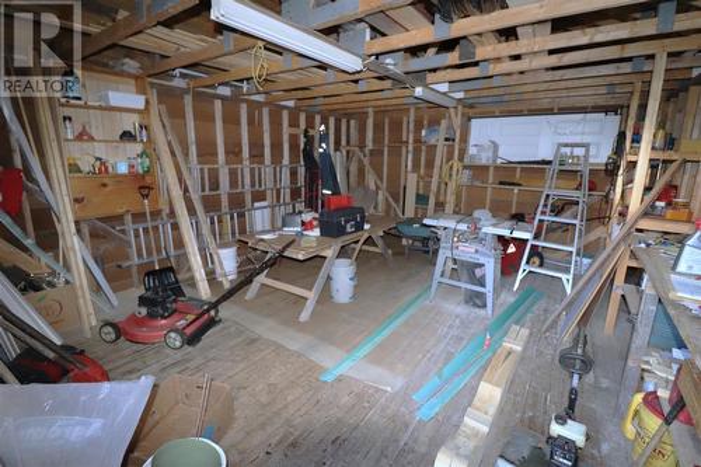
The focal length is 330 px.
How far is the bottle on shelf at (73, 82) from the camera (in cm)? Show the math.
Edges: (71, 68), (72, 100)
Actual size ≈ 27.8 cm
Size in the image = √((72 − 71)² + (100 − 68)²) = 32 px
Depth = focal length × actual size ÷ size in the image = 330 × 27.8 ÷ 32 = 286.7 cm
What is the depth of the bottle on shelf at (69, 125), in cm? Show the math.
Edges: (66, 114), (71, 139)
Actual size ≈ 23.1 cm
Size in the image = √((71 − 66)² + (139 − 114)²) = 25 px
Depth = focal length × actual size ÷ size in the image = 330 × 23.1 ÷ 25 = 304.9 cm
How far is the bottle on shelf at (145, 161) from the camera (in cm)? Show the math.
Edges: (142, 149), (147, 173)
Actual size ≈ 26.7 cm
Size in the image = √((147 − 142)² + (173 − 149)²) = 25 px
Depth = focal length × actual size ÷ size in the image = 330 × 26.7 ÷ 25 = 352.4 cm
